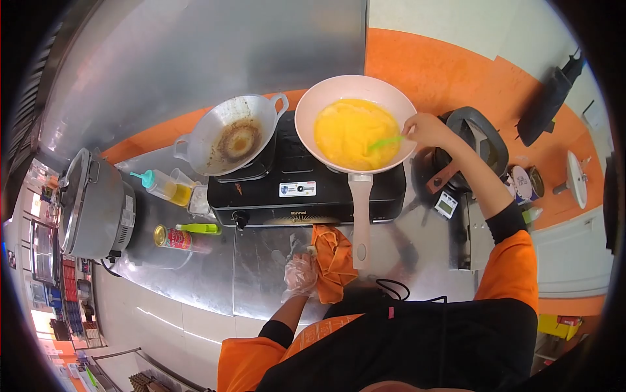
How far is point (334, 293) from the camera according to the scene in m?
0.538

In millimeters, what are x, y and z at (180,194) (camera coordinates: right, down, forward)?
(-536, -35, 687)

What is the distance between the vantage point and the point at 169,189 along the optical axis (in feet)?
1.968

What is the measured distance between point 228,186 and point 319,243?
0.315 m

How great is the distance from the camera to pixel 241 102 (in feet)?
1.801

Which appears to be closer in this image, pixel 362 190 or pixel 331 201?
pixel 362 190

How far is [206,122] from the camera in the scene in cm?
53.8

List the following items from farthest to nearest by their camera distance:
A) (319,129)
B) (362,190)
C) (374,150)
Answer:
(319,129), (374,150), (362,190)

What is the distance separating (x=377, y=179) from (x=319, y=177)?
0.523 feet

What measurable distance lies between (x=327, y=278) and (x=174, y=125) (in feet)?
3.552

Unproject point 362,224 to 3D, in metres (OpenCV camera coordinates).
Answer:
(0.092, 0.041, 0.371)

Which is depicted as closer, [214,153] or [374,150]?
[374,150]

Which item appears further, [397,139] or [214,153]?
[214,153]

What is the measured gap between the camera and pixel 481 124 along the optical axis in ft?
1.618

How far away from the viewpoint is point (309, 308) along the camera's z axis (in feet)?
1.778

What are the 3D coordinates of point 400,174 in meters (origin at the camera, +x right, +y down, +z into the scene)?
(0.242, -0.080, 0.516)

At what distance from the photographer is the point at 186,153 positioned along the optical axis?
0.488 metres

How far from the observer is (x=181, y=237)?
1.930ft

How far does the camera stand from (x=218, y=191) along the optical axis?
0.565 m

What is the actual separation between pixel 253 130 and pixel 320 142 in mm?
226

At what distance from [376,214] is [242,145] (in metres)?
0.443

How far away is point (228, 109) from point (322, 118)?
1.003 ft

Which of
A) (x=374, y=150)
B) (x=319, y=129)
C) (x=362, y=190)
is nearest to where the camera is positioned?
(x=362, y=190)
